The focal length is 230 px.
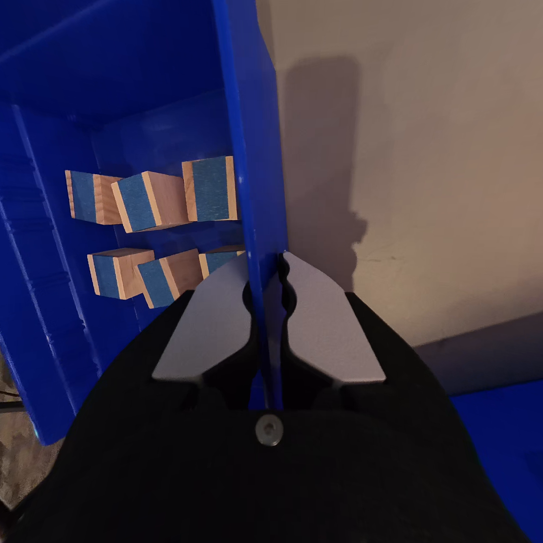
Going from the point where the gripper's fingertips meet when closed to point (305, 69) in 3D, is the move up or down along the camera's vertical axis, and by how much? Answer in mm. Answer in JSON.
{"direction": "up", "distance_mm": 124}

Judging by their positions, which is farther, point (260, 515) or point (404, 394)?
point (404, 394)

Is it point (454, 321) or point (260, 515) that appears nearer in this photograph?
point (260, 515)

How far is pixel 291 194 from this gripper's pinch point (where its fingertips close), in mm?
60

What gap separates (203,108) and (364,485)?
0.221 m

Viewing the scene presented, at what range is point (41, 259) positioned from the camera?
0.609 feet

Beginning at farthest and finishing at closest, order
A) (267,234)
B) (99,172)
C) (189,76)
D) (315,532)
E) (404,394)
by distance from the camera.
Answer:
(99,172) → (189,76) → (267,234) → (404,394) → (315,532)

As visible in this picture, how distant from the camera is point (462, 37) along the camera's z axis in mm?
124

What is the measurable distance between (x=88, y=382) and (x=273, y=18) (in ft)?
1.077

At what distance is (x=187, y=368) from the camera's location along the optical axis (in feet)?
0.211

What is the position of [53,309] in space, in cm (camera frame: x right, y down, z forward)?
(-18.3, 3.2, 19.1)

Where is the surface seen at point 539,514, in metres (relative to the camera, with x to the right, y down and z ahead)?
(0.118, 0.107, 0.100)

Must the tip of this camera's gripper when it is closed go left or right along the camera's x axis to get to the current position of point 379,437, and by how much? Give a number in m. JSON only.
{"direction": "right", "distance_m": 0.023}

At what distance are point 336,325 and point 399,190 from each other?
120 mm

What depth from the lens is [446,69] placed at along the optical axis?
0.130 metres

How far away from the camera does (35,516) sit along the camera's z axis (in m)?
0.040

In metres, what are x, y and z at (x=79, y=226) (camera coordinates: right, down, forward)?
(-0.175, -0.041, 0.208)

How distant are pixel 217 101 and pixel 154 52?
47mm

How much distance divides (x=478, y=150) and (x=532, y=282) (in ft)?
0.290

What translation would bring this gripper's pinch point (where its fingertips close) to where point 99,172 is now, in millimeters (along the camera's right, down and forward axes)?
(-166, -86, 78)

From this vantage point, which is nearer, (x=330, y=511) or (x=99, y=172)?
(x=330, y=511)

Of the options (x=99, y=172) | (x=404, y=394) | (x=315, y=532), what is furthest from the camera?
(x=99, y=172)

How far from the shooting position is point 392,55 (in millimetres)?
135

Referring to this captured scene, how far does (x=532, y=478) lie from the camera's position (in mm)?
111

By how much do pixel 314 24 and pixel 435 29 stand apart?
0.227 feet

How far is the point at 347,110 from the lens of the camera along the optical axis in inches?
5.88

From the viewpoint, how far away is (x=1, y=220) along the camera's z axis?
16.6cm
